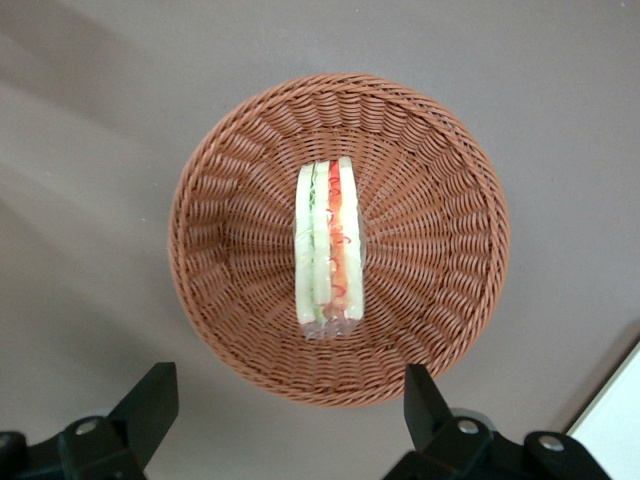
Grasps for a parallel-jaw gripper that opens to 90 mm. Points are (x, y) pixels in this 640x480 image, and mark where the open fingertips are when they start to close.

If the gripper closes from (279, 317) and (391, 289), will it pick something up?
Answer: Yes

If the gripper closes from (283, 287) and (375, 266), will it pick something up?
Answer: Yes

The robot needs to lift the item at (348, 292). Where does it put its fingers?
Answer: [[284, 276], [377, 263]]

